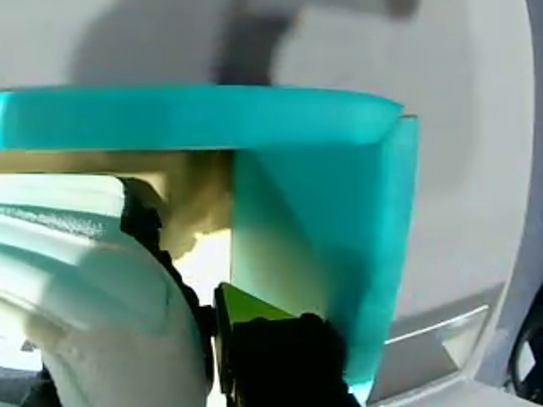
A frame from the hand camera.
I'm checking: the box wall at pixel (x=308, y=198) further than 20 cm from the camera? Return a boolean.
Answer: False
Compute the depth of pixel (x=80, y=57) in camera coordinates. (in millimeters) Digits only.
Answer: 156
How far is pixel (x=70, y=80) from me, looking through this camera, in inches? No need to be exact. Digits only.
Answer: 6
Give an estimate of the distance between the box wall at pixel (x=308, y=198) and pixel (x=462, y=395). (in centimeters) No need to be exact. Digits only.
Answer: 35
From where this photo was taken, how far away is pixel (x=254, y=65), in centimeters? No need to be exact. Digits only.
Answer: 18
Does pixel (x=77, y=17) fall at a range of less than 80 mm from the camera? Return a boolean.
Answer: False
